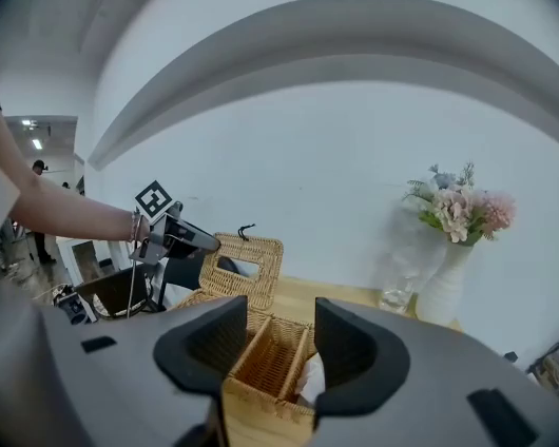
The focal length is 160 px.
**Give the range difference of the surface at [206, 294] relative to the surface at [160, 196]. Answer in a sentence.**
The additional distance from the camera to the surface at [206, 294], beyond the surface at [160, 196], is 64 mm.

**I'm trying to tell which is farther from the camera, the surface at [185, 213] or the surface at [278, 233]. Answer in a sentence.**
Of the surface at [185, 213] and the surface at [278, 233], the more remote from the camera is the surface at [185, 213].

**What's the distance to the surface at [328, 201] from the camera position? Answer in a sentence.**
From the viewpoint of this photo, the surface at [328, 201] is 412 mm away.

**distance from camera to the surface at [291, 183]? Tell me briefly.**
The depth of the surface at [291, 183] is 443 mm.

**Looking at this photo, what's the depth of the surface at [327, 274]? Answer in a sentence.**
Relative to the camera, the surface at [327, 274] sits at a depth of 455 mm.

